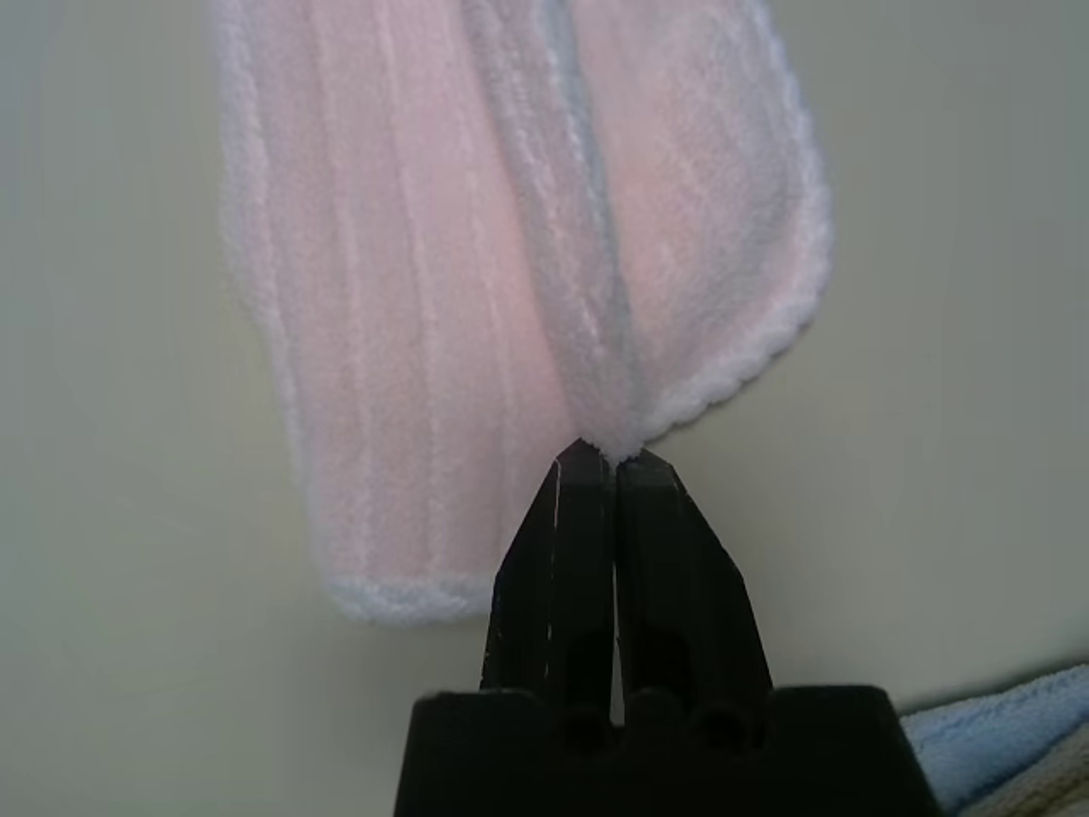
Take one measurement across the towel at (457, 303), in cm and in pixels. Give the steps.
Real size ≈ 14.5 cm
Edges: (253, 314), (821, 286)
Size in the image = √((821 − 253)² + (314 − 286)²) = 569 px
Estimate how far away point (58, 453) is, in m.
0.144
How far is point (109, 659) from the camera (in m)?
0.145
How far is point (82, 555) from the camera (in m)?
0.144
